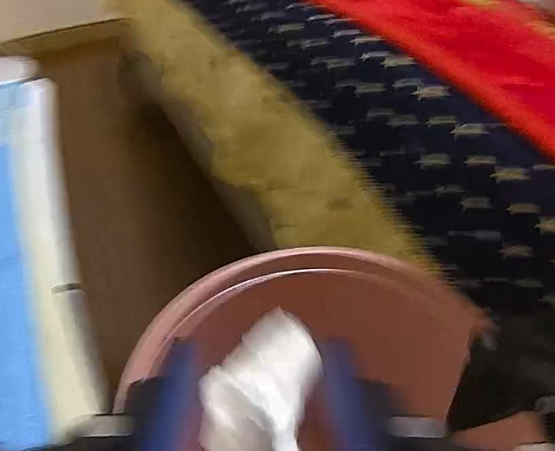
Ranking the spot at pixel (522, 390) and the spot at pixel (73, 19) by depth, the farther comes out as the spot at pixel (73, 19).
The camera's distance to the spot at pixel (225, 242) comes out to 769 millimeters.
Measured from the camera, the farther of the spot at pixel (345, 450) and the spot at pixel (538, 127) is the spot at pixel (538, 127).
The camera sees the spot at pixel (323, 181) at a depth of 365 millimeters.
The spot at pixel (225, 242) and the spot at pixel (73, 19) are 1100 millimeters apart.
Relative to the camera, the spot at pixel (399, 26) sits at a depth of 291 millimeters.
